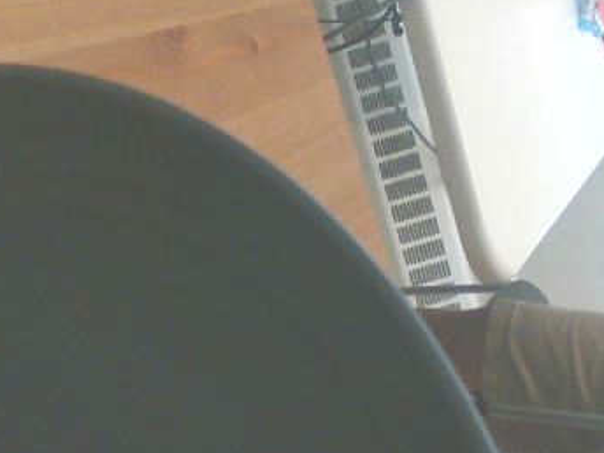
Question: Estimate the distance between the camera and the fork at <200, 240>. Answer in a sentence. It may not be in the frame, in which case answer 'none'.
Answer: none

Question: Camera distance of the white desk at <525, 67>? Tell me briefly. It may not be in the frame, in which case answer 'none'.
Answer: 94.9 cm, roughly.

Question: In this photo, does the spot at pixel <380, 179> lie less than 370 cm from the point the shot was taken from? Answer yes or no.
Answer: Yes.

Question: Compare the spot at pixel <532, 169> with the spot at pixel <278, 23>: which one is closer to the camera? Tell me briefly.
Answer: The spot at pixel <278, 23>, it seems.

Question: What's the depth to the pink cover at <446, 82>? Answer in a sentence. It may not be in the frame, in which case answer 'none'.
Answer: none

